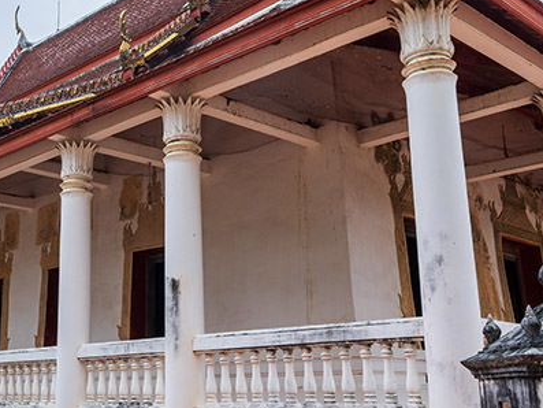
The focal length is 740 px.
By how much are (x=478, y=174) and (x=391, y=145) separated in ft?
3.66

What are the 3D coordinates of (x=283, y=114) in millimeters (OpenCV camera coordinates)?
(96, -912, 7732)

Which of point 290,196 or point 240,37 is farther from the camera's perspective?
point 290,196

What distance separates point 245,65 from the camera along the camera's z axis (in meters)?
5.98

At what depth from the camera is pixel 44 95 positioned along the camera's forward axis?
7.27 m

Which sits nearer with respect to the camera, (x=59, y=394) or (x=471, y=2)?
(x=471, y=2)

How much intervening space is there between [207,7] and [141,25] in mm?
2429

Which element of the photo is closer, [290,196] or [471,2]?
[471,2]

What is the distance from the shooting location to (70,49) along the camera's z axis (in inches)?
474

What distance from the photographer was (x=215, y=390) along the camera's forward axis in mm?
5715

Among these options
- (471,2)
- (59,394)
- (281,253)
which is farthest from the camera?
(281,253)

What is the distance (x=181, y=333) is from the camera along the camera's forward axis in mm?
5805

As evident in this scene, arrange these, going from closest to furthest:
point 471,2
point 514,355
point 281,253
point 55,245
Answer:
point 514,355 → point 471,2 → point 281,253 → point 55,245

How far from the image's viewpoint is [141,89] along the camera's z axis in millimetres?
6401

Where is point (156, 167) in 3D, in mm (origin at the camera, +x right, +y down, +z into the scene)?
(-1436, -452, 9127)

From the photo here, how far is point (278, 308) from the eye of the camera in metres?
7.87

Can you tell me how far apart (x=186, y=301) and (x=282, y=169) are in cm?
262

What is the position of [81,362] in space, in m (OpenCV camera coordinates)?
(-1.77, 1.48, 6.70)

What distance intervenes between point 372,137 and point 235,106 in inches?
72.9

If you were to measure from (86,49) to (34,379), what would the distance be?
602 centimetres

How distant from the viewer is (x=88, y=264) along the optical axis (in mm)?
7062

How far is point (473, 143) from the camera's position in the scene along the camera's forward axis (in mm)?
9077

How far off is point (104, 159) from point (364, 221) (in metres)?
3.57
